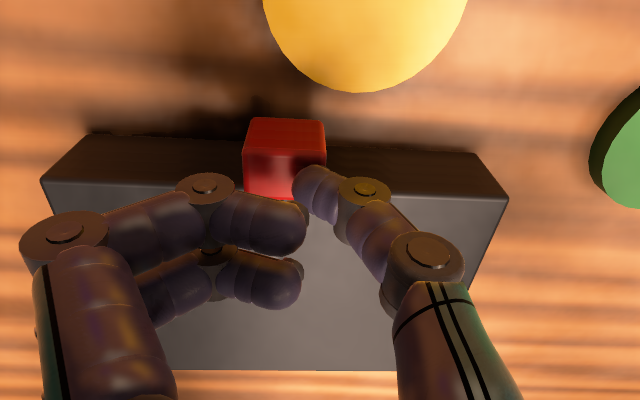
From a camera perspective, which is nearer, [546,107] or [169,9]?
[169,9]

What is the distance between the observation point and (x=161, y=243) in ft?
0.200

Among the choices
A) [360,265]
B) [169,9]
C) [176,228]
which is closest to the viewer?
[176,228]

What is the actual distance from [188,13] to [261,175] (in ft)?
0.177

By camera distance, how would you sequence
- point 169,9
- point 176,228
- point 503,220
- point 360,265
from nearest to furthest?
1. point 176,228
2. point 169,9
3. point 360,265
4. point 503,220

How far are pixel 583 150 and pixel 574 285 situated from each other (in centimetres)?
8.1

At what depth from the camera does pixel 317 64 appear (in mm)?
110

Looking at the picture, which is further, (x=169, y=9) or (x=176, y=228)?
(x=169, y=9)

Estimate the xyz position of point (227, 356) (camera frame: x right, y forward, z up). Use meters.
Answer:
(-0.039, 0.158, -0.067)

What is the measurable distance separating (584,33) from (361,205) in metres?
0.097

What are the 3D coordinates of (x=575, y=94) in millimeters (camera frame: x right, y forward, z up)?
(87, 126, 36)

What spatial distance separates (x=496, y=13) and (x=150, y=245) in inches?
4.48

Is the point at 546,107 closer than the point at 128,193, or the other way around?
the point at 128,193

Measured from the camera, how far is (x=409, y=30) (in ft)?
0.344

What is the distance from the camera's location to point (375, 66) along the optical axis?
110mm

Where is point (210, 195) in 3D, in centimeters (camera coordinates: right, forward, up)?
(-2.0, 6.6, 0.1)

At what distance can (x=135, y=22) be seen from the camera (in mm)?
109

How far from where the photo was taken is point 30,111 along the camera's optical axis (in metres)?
0.123

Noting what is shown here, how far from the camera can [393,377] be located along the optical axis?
0.230 metres

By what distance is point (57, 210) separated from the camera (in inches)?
4.35

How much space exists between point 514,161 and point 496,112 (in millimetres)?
23

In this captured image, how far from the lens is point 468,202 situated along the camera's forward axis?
11.4cm

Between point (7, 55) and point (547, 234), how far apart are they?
21.1cm
